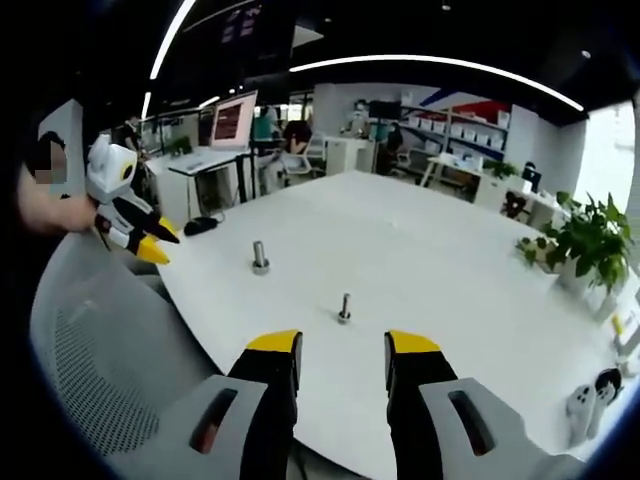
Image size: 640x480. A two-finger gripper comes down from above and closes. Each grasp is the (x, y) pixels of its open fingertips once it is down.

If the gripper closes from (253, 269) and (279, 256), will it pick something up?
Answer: No

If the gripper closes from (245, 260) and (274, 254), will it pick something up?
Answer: Yes

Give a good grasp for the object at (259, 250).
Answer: [[247, 262], [273, 251]]

